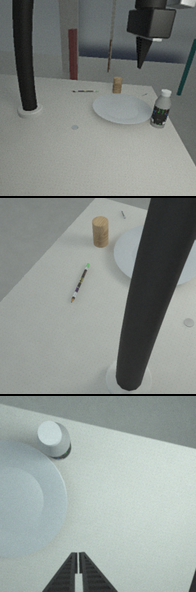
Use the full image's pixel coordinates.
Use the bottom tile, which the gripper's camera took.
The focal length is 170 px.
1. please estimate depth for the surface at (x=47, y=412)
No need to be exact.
44 in
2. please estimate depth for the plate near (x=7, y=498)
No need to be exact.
14 in
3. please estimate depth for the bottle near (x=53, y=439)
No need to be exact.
9 in
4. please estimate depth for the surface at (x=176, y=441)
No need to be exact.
50 in
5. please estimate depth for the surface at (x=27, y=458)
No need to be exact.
13 in
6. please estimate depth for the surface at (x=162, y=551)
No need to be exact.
16 in
